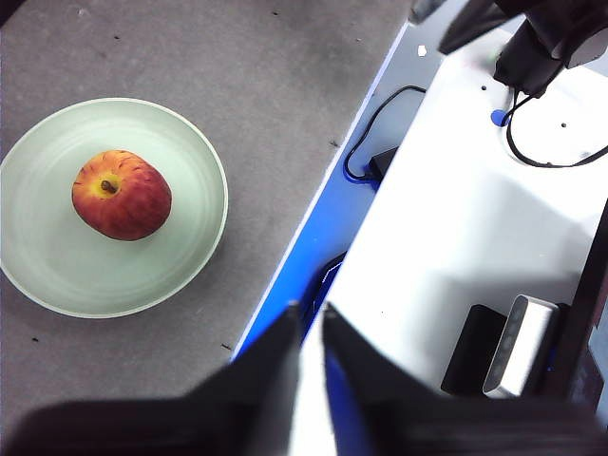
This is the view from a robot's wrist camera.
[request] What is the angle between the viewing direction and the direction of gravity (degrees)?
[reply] 15
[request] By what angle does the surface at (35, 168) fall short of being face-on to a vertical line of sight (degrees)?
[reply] 28
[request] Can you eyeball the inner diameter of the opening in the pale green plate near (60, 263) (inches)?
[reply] 7.0
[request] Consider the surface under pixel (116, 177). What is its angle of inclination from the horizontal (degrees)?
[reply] 14
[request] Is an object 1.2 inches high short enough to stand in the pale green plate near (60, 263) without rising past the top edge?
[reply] no
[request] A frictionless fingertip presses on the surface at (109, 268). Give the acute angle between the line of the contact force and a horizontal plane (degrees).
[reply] 82
